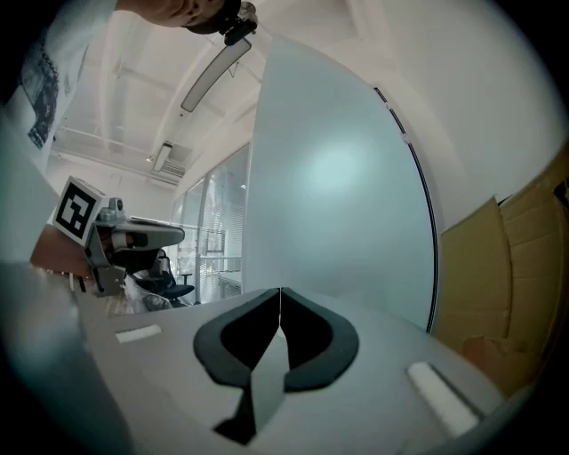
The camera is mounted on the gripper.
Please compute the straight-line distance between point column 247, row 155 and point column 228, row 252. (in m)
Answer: Roughly 1.07 m.
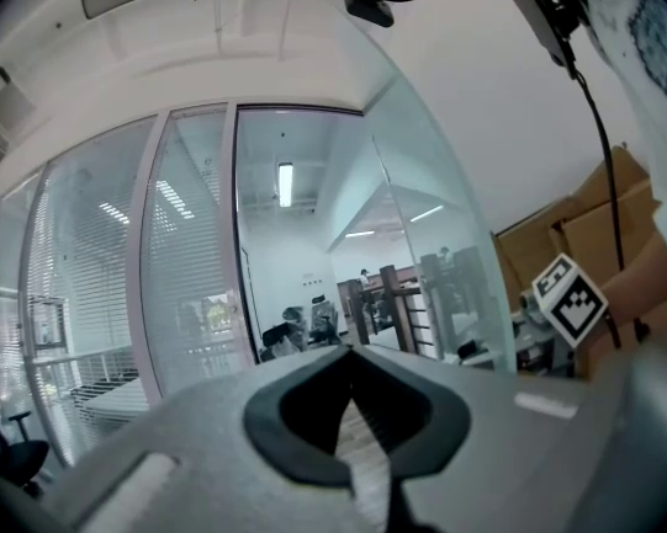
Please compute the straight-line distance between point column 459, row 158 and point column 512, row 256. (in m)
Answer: Roughly 0.61 m.
